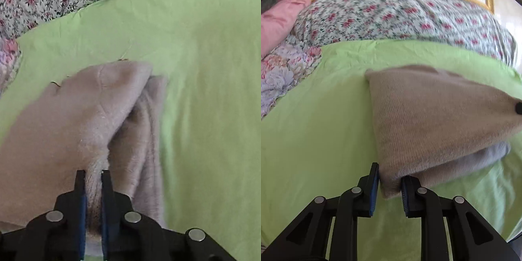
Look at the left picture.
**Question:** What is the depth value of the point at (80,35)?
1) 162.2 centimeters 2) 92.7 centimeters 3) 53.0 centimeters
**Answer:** 3

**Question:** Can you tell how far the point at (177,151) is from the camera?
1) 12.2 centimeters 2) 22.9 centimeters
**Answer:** 2

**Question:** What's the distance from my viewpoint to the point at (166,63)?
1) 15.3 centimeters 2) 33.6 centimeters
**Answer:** 2

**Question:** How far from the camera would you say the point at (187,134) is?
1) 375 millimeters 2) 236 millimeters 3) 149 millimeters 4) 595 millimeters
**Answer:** 2

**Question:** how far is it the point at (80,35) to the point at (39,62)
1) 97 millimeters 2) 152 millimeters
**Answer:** 2

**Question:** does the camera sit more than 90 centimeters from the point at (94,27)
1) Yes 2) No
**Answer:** 2

